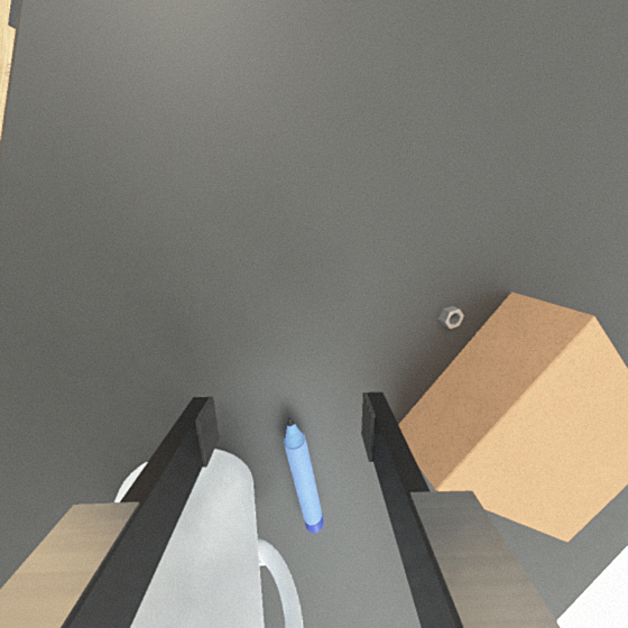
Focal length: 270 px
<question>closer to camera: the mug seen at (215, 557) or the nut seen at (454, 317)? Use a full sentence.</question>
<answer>From the camera's viewpoint, the closer of the mug seen at (215, 557) and the nut seen at (454, 317) is the mug.</answer>
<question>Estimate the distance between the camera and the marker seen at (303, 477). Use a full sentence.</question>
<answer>The range from the camera to the marker seen at (303, 477) is 7.2 inches.</answer>
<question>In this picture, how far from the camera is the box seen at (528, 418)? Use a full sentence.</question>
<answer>From where the picture was taken, the box seen at (528, 418) is about 6.6 inches away.</answer>
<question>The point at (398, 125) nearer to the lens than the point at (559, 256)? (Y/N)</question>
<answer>Y</answer>
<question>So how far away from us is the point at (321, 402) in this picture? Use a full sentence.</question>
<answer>The camera sees the point at (321, 402) at a depth of 7.2 inches.</answer>
